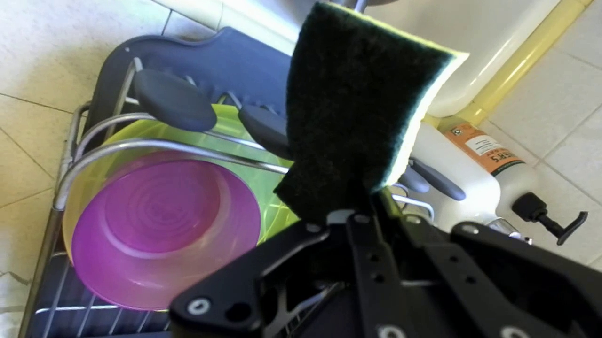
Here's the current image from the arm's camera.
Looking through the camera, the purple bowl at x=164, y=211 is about 28cm away.
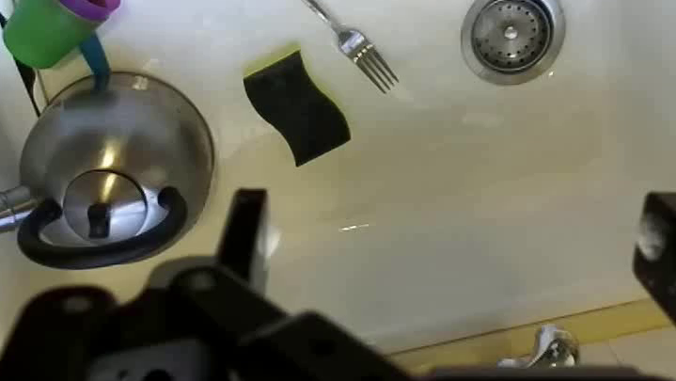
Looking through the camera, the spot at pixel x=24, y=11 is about 63cm away.
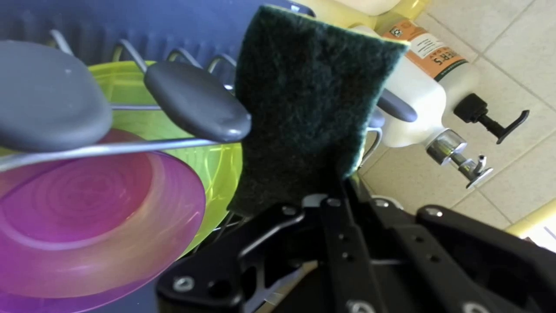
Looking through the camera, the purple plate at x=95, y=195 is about 22cm away.
